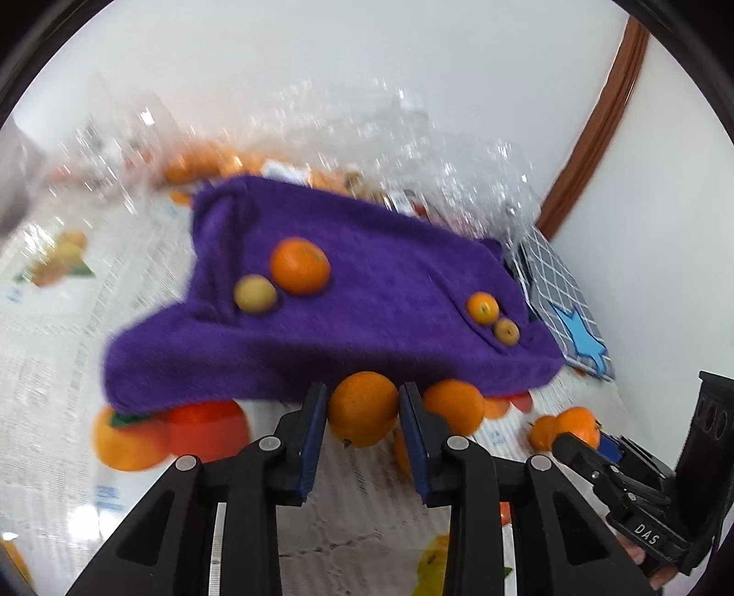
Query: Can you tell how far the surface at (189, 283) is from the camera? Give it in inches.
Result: 5.0 inches.
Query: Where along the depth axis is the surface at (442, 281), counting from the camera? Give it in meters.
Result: 0.292 meters.
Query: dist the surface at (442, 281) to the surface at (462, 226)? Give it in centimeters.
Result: 15.7 centimeters.
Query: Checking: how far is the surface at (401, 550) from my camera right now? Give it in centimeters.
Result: 10.5 centimeters.
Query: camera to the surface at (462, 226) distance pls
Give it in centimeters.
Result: 39.5 centimeters.
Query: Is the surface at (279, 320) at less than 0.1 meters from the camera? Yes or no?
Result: No.
